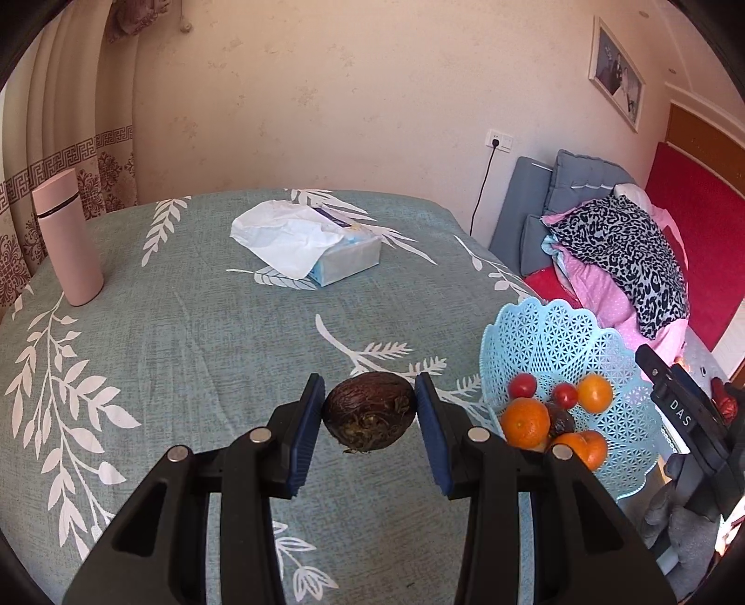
Straight-line distance, the light blue lattice fruit basket located at (x=558, y=335) to the dark brown wrinkled fruit located at (x=369, y=411): 10.5 inches.
The physical width of the dark brown wrinkled fruit comes out to 1.5 inches.
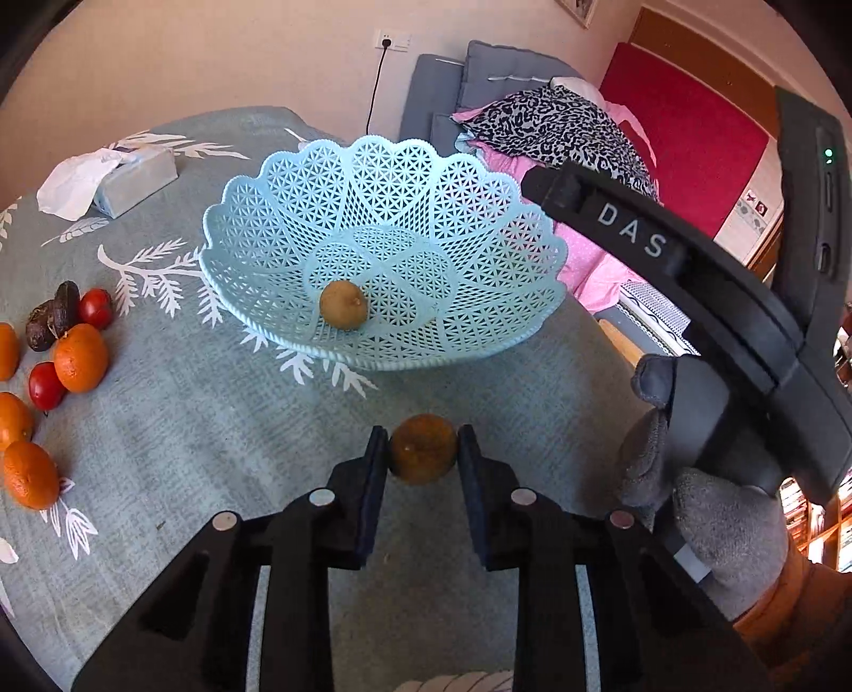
Straight-line distance, the grey-green leaf-print tablecloth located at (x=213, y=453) to the light blue lattice basket located at (x=480, y=213): 9.3 inches.
The physical width of the brown kiwi comes out to 1.1 inches.
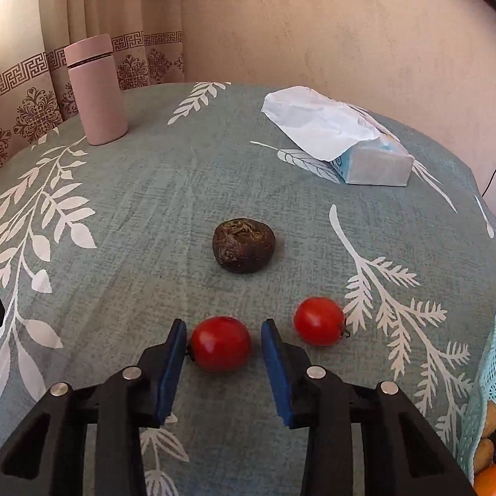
Straight-line distance, the tissue pack located at (x=337, y=135) to the red tomato located at (x=221, y=343): 8.1 inches.
The physical width of the dark wrinkled fruit comes out to 1.6 inches.
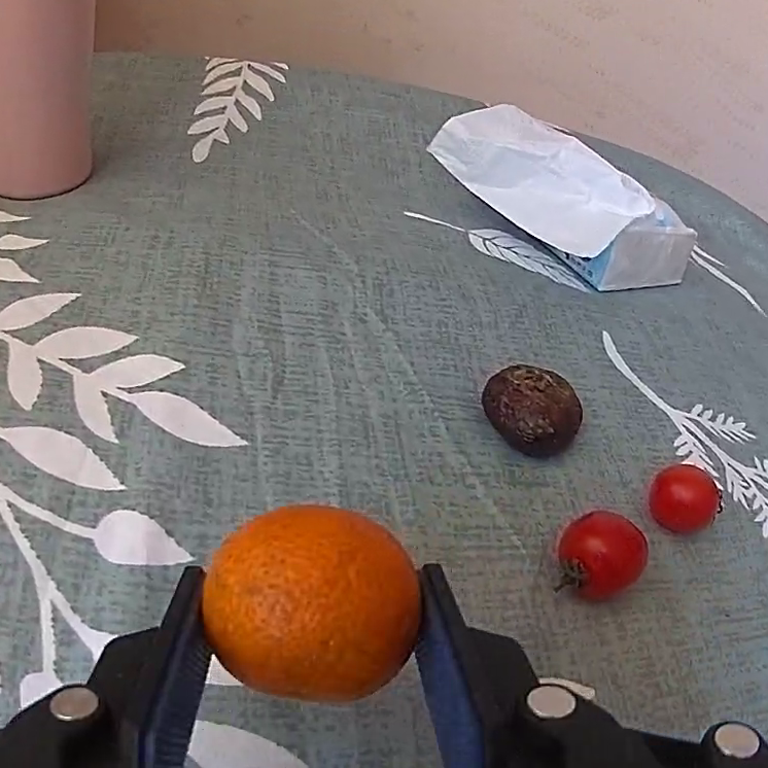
Straight-line distance, the dark wrinkled fruit located at (x=533, y=410) to the orange located at (x=311, y=601): 5.9 inches.
The physical width of the orange comes out to 1.5 inches.
